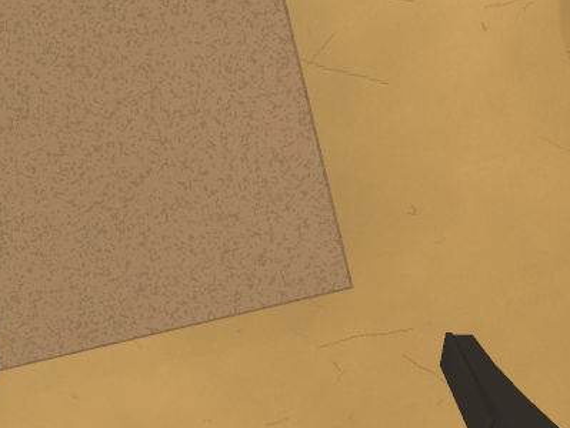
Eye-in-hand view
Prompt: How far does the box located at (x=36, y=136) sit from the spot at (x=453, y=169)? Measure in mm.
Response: about 109 millimetres

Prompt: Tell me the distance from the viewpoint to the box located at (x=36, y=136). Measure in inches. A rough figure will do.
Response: about 7 inches

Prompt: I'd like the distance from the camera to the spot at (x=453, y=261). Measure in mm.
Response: about 197 millimetres

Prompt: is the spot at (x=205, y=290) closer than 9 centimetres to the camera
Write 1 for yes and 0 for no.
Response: 0

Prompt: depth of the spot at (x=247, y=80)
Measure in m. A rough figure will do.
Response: about 0.17 metres

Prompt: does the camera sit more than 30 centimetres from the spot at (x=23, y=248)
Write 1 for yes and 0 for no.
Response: 0

